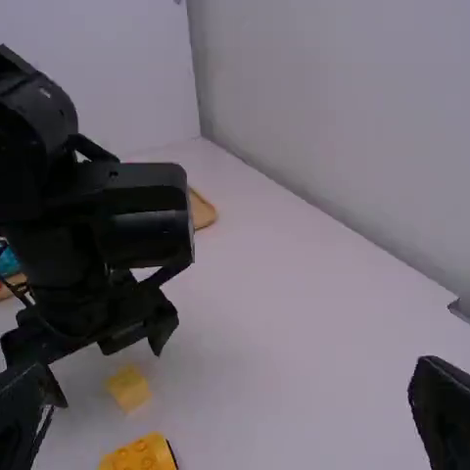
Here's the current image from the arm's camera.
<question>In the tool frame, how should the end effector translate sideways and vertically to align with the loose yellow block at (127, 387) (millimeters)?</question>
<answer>Left: 98 mm, down: 217 mm</answer>
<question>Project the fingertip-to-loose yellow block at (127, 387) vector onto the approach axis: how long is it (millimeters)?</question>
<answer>200 mm</answer>
